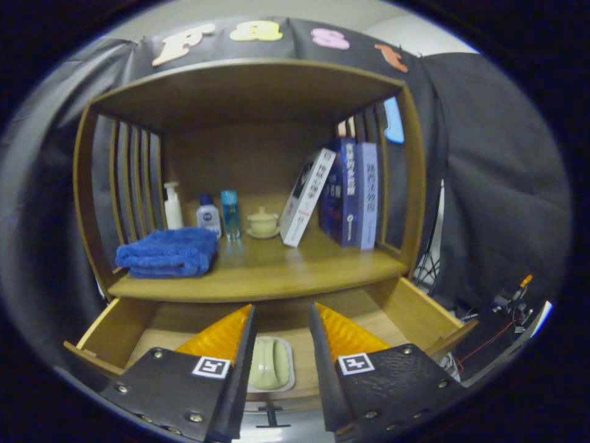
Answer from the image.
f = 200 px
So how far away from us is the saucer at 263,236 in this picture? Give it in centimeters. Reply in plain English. Looking through the camera, the saucer at 263,236 is about 49.9 centimeters away.
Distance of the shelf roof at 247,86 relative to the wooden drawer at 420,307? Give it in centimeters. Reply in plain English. The estimated distance from the shelf roof at 247,86 to the wooden drawer at 420,307 is 51.6 centimeters.
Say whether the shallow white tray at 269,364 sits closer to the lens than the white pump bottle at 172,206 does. yep
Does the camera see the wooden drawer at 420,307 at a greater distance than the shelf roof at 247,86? nope
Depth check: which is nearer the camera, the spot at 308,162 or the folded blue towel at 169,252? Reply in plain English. Checking the spot at 308,162 against the folded blue towel at 169,252, the one with less depth is the folded blue towel at 169,252.
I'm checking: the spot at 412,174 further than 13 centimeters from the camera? yep
